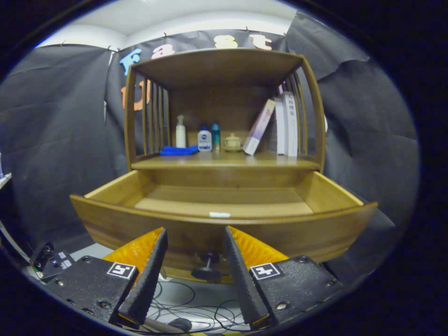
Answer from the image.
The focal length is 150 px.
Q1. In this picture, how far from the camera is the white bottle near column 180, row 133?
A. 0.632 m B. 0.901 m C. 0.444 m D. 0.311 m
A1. A.

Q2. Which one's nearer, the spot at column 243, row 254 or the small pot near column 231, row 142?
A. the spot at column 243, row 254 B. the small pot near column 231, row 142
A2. A.

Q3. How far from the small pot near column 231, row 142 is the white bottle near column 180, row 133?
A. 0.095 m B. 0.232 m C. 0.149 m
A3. B.

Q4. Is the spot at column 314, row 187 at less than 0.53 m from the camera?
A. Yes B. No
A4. A.

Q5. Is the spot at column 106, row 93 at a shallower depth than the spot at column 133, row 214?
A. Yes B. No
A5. B.

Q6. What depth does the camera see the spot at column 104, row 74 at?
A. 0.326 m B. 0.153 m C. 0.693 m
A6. C.

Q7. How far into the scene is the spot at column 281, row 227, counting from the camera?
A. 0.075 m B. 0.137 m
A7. B.

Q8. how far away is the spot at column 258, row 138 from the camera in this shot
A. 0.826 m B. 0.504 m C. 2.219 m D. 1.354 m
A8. B.

